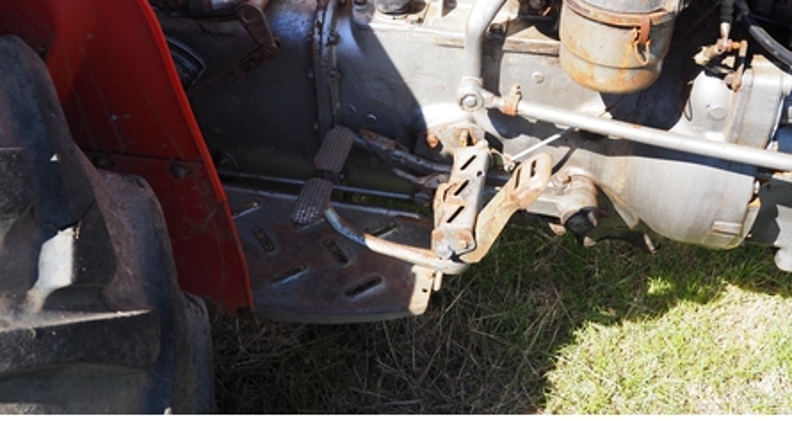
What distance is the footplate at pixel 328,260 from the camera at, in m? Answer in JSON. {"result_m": 1.880}
